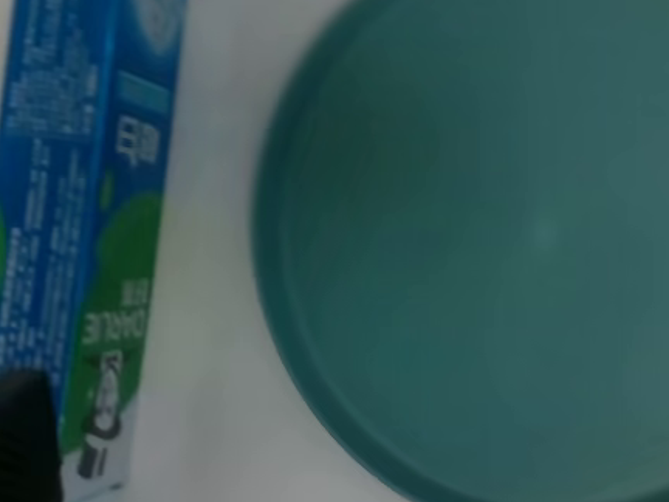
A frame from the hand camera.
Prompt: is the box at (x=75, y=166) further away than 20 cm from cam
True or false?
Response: true

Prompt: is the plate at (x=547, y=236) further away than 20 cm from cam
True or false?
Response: true

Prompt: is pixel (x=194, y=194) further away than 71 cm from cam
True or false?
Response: false

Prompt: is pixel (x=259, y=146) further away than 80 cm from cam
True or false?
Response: false

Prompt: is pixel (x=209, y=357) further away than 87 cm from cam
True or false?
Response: false

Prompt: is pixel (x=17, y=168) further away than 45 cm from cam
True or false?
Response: false

